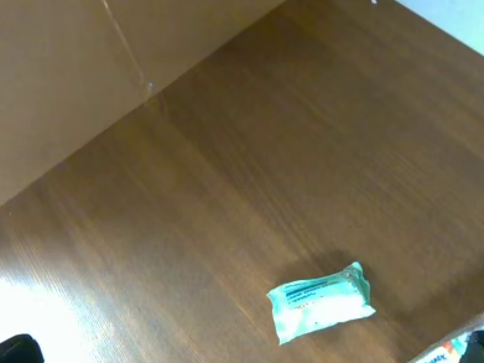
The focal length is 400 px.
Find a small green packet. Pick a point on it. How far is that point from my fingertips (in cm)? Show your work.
Where the fingertips would meet: pixel (263, 356), depth ~ 9.5 cm
Small green packet: pixel (317, 304), depth ~ 45.0 cm
Forward = object depth - fingertip depth = 45.0 - 9.5 = 35.5 cm
Right of the fingertips ~ 5.7 cm
Down from the fingertips ~ 6.6 cm
Straight-line distance = sqrt(forward**2 + right**2 + down**2) = sqrt(35.5**2 + 5.7**2 + 6.6**2) = 36.6 cm
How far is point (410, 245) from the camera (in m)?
0.508
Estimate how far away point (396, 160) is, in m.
0.557
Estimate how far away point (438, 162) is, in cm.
55.0
